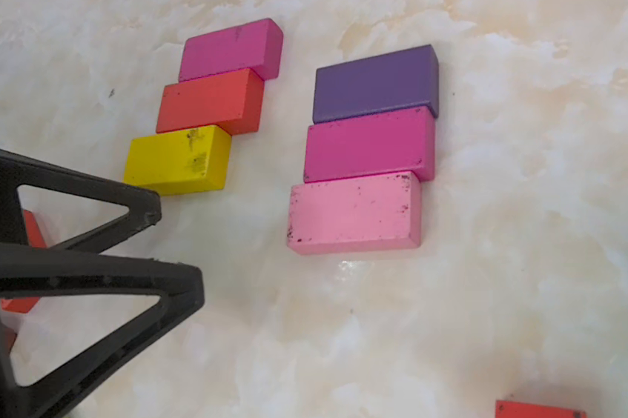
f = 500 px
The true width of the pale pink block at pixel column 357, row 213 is 3.1 cm.
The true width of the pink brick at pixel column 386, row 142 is 2.6 cm.
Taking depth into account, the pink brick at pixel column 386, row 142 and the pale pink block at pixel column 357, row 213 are 3.3 cm apart.
